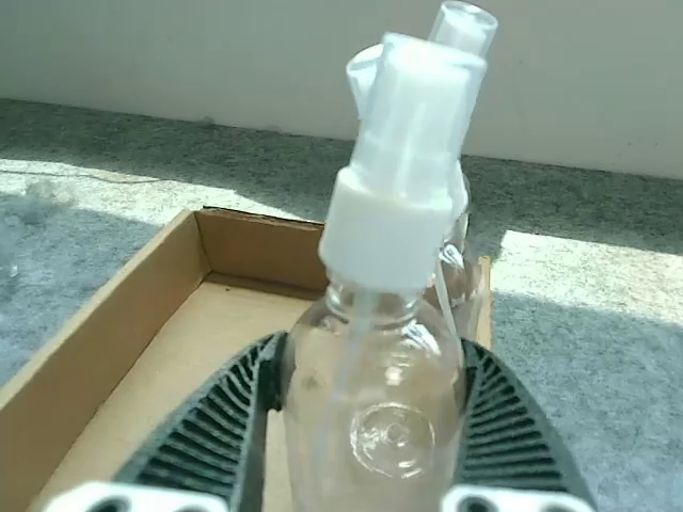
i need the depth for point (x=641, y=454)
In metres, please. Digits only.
0.190
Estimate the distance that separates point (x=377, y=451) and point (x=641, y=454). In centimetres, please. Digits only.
14.5
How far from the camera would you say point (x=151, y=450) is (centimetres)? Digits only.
8.3
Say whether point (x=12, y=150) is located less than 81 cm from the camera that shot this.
Yes
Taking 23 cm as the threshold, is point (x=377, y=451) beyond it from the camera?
No
